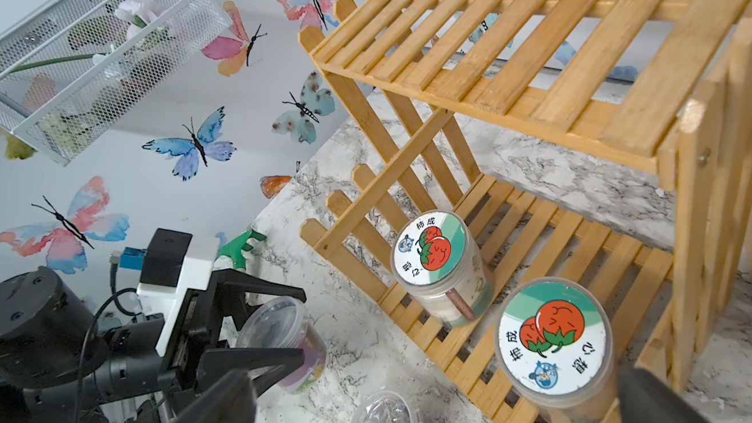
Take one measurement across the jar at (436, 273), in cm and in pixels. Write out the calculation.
Actual span ≈ 7.7 cm
Edges: (405, 289), (479, 252)
Span in the image = √((479 - 405)² + (289 - 252)²) = 83 px
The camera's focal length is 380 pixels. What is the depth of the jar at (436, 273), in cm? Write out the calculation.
Distance from the camera = focal length · actual span / span in the image = 380 · 7.7 / 83 = 35.3 cm
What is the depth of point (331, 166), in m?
0.721
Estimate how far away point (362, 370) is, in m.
0.445
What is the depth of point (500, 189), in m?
0.493
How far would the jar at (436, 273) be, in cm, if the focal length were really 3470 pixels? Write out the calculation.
Distance from the camera = focal length · actual span / span in the image = 3470 · 7.7 / 83 = 321.9 cm
